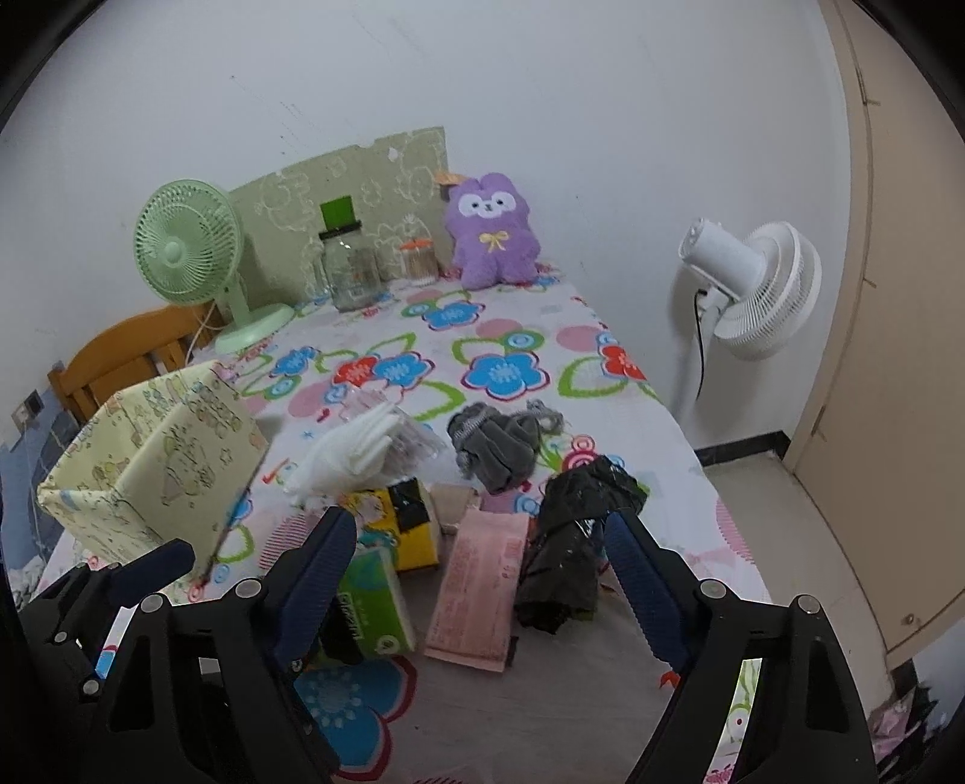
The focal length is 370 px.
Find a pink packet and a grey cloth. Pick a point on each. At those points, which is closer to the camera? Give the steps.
Pink packet: pixel (474, 605), depth ≈ 16.8 cm
Grey cloth: pixel (497, 445), depth ≈ 23.0 cm
Compare the depths: 16.8 < 23.0
Closer to the camera: pink packet
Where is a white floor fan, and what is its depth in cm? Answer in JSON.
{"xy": [759, 298], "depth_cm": 48.5}
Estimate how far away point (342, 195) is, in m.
0.57
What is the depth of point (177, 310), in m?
0.61
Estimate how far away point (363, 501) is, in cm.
20.0
